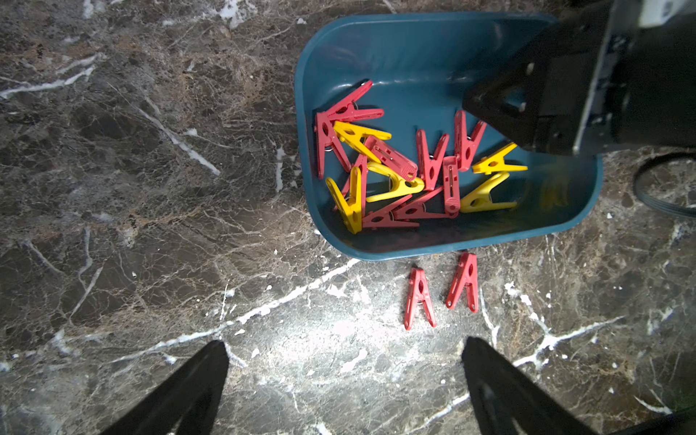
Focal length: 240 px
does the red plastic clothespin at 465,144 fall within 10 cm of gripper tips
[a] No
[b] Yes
a
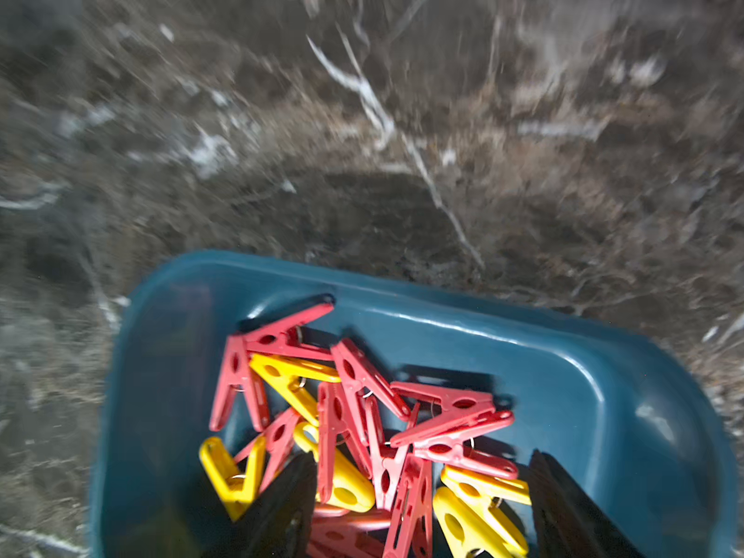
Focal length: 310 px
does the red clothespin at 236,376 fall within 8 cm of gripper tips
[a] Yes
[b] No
b
